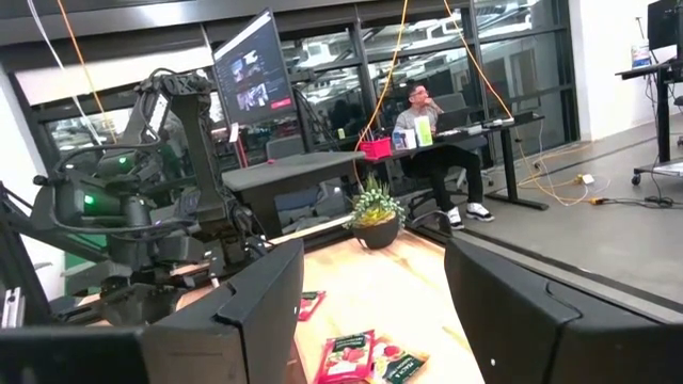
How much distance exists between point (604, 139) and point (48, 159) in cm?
669.2

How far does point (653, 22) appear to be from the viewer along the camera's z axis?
2.588m

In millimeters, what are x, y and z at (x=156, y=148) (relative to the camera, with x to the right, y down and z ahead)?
(-293, -67, 525)

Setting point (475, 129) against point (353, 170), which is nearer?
point (353, 170)

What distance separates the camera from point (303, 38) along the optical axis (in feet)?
12.512

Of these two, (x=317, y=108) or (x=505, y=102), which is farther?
(x=505, y=102)

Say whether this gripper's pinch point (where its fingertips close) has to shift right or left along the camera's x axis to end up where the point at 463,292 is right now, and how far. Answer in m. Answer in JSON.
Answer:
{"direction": "right", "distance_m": 0.020}

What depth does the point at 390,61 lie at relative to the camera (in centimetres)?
406.7

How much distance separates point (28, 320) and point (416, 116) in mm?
2497

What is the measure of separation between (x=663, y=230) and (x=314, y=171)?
2.422 meters

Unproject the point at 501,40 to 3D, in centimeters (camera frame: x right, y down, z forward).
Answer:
(199.3, -198.9, 446.8)

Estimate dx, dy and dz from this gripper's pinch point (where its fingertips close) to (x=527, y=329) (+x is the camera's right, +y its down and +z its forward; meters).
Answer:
(0.024, 0.008, -0.043)

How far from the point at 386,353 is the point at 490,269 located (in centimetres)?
34.8

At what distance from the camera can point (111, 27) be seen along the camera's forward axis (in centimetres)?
330.0

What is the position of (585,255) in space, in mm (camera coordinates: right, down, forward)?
(1486, 393, 2144)

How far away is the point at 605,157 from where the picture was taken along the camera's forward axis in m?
4.094

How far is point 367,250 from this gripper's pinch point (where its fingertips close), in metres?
0.615

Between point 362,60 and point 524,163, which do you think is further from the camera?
point 524,163

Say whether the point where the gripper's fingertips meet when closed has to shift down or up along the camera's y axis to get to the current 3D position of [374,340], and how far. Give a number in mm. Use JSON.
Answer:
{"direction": "down", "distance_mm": 159}

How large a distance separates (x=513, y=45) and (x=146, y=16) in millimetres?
4326

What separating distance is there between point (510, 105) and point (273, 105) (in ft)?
14.122

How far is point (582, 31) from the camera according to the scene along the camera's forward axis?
4465 mm

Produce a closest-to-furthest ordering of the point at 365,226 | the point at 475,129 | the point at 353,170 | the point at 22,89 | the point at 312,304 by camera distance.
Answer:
the point at 312,304 → the point at 365,226 → the point at 353,170 → the point at 475,129 → the point at 22,89

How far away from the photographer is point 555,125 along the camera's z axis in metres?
4.816

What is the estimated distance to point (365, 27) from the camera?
3965 mm

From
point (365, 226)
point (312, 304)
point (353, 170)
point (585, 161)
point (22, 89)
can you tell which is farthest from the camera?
point (585, 161)

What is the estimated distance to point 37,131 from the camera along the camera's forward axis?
10.864 feet
